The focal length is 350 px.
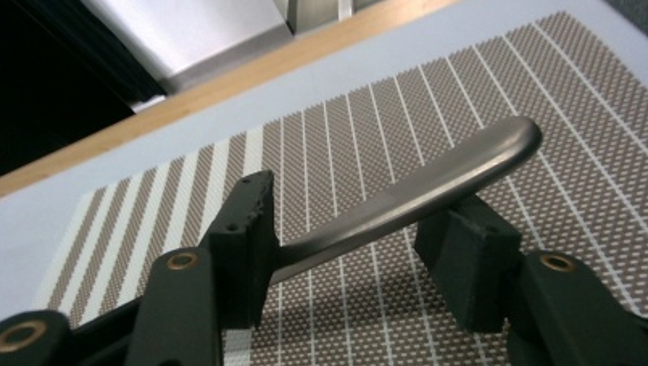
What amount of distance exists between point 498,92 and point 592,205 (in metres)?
0.06

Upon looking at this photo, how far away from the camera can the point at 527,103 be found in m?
0.14

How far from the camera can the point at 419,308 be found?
0.361 feet

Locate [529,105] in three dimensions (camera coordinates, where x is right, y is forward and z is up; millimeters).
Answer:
(78, 134, 30)

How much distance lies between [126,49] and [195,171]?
5.709 feet

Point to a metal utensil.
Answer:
(411, 200)

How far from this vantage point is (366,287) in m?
0.12

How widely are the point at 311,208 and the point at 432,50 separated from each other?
0.10 meters

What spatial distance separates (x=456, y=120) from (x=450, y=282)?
0.08 metres

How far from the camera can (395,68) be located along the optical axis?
17.8 centimetres

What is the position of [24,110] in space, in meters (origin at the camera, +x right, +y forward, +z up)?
(-1.049, 1.192, 0.254)

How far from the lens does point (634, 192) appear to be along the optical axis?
0.341 feet

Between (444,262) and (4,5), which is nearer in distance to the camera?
(444,262)

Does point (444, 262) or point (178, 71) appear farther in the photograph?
point (178, 71)

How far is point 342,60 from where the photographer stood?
0.665ft

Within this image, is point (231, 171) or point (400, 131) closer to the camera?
point (400, 131)

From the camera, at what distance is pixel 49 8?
1372 mm

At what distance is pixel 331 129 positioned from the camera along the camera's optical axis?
172 mm
